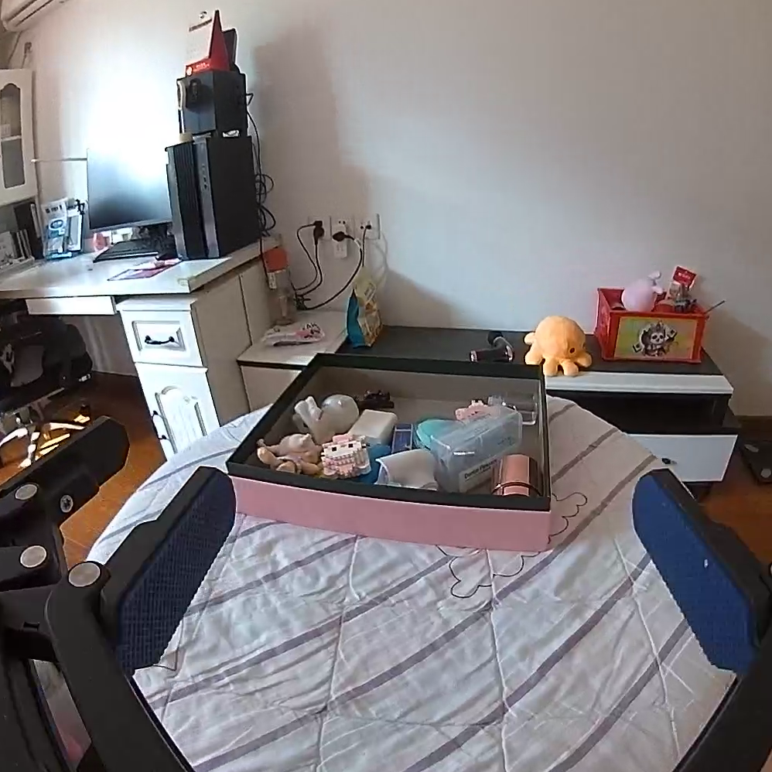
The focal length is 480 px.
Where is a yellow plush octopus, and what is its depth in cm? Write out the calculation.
Pixel: (558, 343)
Edge pixels: (557, 315), (559, 374)
Apparent size = √((559 − 557)² + (374 − 315)²) = 59 px
Real size ≈ 16.4 cm
Distance = focal length × real size / apparent size = 480 × 16.4 / 59 = 133.4 cm
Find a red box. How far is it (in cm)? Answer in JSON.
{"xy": [650, 325], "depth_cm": 130.0}
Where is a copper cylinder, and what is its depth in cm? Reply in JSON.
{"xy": [515, 474], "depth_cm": 37.9}
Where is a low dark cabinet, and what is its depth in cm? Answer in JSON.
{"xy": [595, 370], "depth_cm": 129.6}
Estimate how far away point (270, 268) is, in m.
1.507
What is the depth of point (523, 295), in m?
1.546
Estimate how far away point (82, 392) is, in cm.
195.4
